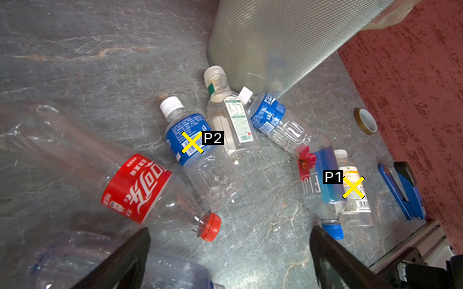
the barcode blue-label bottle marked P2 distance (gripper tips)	134 mm
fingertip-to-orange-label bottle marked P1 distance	338 mm
